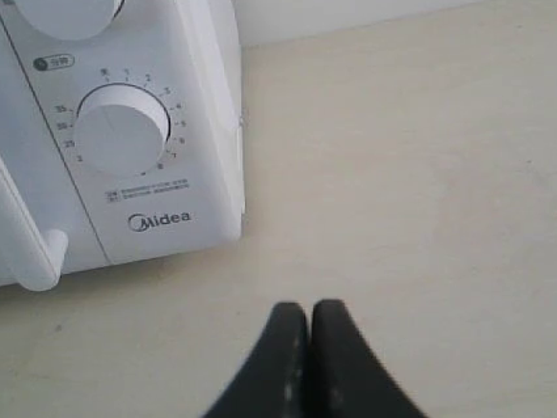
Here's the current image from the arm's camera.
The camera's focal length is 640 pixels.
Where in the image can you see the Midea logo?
(160, 223)
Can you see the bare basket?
No
